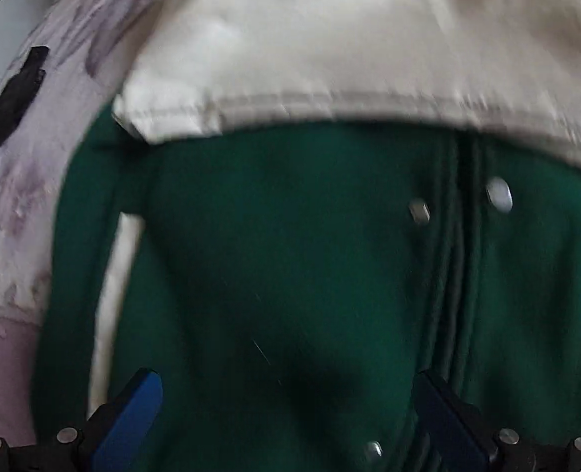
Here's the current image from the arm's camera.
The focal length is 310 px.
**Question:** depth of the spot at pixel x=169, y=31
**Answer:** Depth: 18 centimeters.

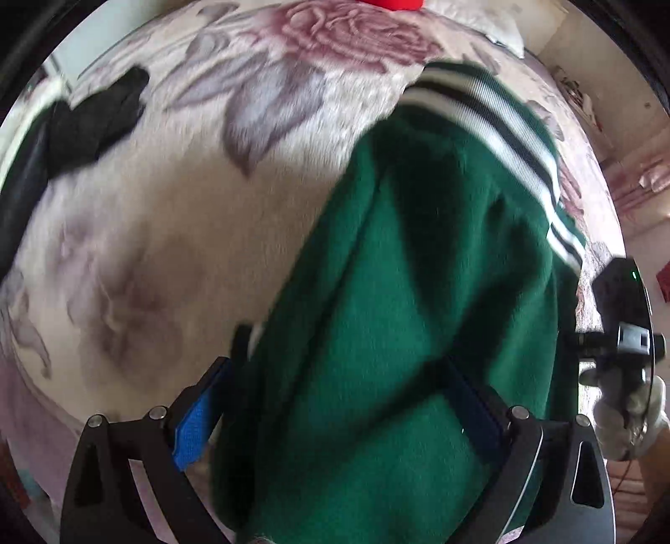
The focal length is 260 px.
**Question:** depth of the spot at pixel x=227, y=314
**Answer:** Depth: 18 centimeters.

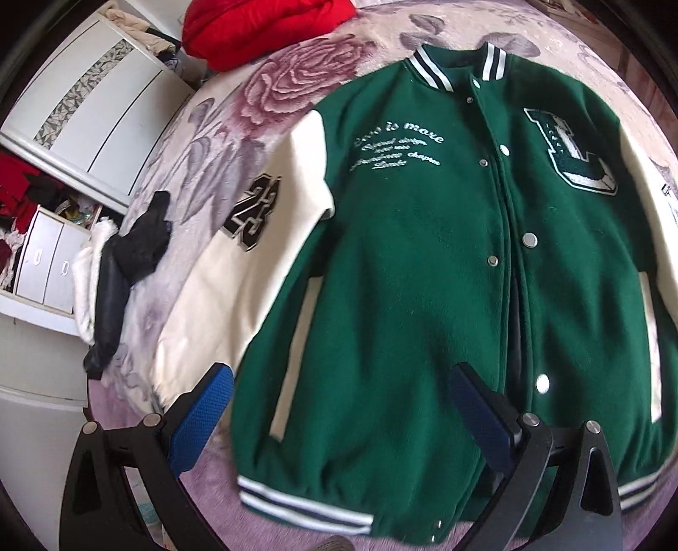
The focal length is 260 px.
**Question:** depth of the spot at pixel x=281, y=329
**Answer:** Depth: 25 centimeters.

